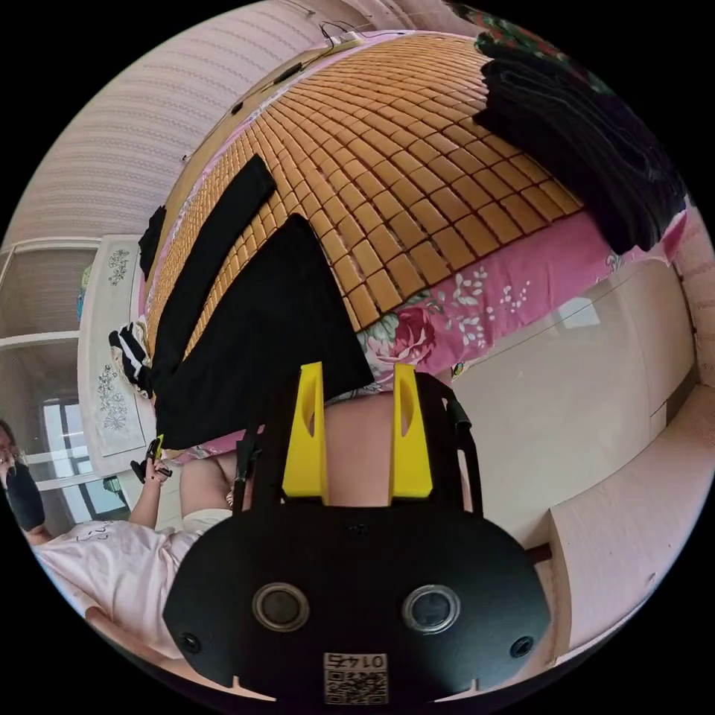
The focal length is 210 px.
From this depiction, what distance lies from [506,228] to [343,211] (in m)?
0.165

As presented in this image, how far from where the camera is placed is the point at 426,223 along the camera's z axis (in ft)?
0.511

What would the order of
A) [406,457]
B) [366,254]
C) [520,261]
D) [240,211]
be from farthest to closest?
1. [240,211]
2. [366,254]
3. [520,261]
4. [406,457]

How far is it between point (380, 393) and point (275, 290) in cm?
17.8

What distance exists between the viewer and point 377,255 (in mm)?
183

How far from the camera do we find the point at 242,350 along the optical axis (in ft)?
0.917

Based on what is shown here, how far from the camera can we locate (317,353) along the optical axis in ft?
0.721

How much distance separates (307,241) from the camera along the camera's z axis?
21.4 cm

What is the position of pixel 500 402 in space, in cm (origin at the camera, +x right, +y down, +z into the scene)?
(43.9, 11.2, 56.1)

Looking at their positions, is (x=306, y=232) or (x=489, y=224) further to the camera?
(x=306, y=232)

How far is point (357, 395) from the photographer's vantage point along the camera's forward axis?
22.4 centimetres

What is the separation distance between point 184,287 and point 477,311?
651mm

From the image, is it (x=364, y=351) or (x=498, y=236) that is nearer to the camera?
(x=498, y=236)

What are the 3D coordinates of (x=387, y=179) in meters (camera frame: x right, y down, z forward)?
(0.029, -0.196, 0.167)

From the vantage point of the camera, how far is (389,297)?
18.0cm

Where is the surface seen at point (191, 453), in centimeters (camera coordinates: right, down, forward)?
(-59.4, 30.8, 55.7)

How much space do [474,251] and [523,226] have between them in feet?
0.170

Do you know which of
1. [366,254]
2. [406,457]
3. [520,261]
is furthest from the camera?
[366,254]

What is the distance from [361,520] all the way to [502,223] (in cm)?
21.1

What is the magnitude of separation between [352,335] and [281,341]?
0.097 meters

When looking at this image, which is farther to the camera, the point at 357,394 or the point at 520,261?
the point at 357,394

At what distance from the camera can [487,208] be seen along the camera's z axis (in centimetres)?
12.8

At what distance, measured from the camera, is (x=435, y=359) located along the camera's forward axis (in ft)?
0.642
